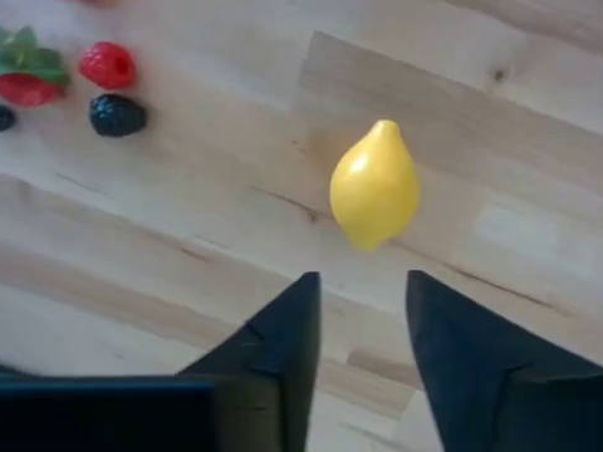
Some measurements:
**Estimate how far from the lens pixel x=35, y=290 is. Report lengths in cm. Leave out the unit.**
28

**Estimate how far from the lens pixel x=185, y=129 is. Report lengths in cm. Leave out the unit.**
23

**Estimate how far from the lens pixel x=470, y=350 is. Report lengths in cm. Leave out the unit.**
7

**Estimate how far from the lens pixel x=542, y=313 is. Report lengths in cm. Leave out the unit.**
23

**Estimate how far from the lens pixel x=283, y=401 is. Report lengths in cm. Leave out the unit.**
6

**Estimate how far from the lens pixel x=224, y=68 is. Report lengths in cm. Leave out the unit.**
22

